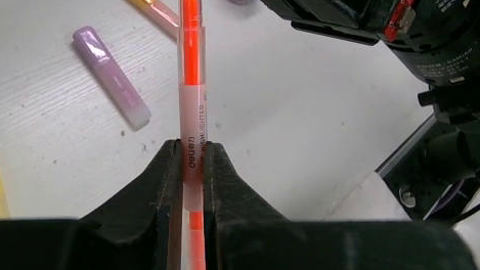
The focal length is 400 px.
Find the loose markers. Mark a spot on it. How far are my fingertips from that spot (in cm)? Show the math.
Where the fingertips would meet: pixel (196, 149), depth ≈ 14.9 cm
Loose markers: pixel (113, 76), depth ≈ 41.5 cm
Forward = object depth - fingertip depth = 41.5 - 14.9 = 26.6 cm
Right of the fingertips ≈ -9.7 cm
Down from the fingertips ≈ -4.7 cm
Total distance = sqrt(forward^2 + right^2 + down^2) = sqrt(26.6^2 + (-9.7)^2 + (-4.7)^2) = 28.7 cm
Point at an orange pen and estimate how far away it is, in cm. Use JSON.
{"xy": [191, 59], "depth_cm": 12.8}
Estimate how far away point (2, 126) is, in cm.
36.9
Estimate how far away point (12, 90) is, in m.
0.38
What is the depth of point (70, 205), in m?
0.37
